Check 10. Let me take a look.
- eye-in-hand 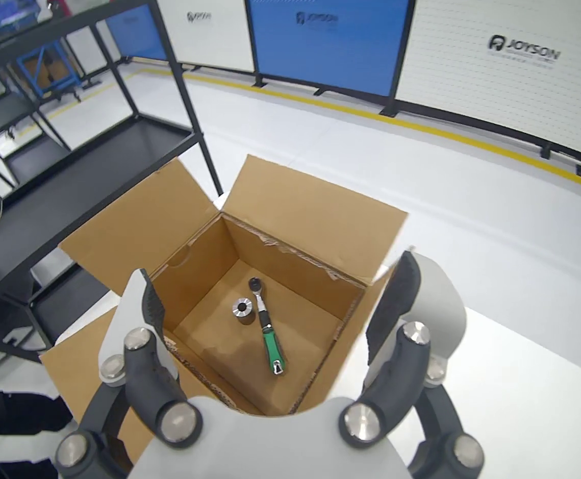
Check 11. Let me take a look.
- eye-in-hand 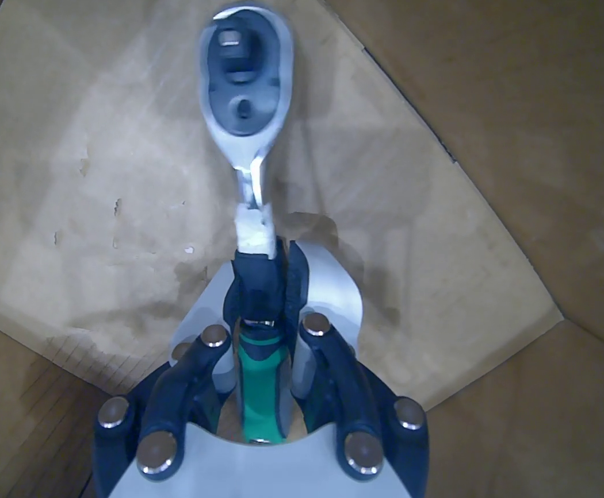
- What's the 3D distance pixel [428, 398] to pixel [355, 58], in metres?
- 0.20 metres
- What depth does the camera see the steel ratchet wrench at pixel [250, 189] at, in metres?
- 0.10 metres
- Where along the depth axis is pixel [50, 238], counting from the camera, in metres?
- 0.12 metres
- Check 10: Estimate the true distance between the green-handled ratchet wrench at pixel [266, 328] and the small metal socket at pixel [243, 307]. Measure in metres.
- 0.06 metres
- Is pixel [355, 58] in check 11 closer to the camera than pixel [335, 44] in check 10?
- yes
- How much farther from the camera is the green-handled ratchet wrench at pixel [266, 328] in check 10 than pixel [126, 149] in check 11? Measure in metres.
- 0.34 metres
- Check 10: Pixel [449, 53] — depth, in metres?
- 1.72 metres
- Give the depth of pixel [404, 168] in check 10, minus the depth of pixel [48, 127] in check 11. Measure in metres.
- 1.59 metres
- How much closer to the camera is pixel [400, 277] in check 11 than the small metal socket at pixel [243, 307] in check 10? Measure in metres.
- 0.31 metres
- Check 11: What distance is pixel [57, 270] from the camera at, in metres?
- 0.13 metres
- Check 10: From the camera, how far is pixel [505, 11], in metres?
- 1.37 metres
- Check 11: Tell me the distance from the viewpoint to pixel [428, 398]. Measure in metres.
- 0.19 metres
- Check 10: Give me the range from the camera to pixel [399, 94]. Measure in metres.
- 2.13 metres
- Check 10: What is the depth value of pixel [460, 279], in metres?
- 1.16 metres
